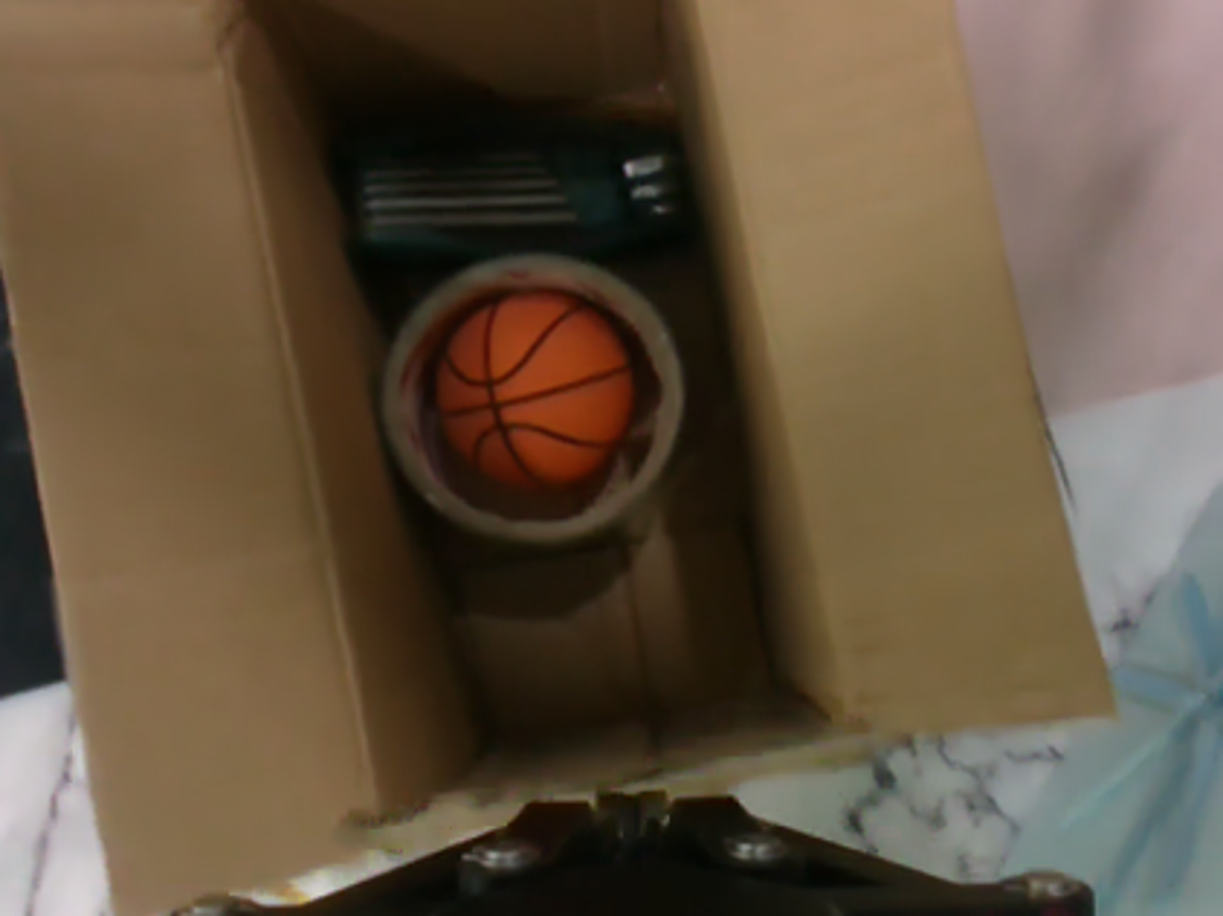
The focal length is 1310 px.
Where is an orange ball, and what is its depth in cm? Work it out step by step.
Pixel: (534, 375)
Edges: (436, 389), (633, 389)
Span in pixels = 633 − 436 = 197 px
Real span ≈ 5.9 cm
Distance from the camera = focal length × real span / span in pixels = 1310 × 5.9 / 197 = 39.2 cm
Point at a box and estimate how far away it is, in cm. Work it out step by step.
Pixel: (288, 723)
Edges: (37, 446), (997, 240)
Span in pixels = √((997 − 37)² + (446 − 240)²) = 982 px
Real span ≈ 20.3 cm
Distance from the camera = focal length × real span / span in pixels = 1310 × 20.3 / 982 = 27.1 cm
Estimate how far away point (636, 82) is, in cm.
43.2
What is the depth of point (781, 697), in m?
0.389
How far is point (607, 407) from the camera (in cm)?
38.8
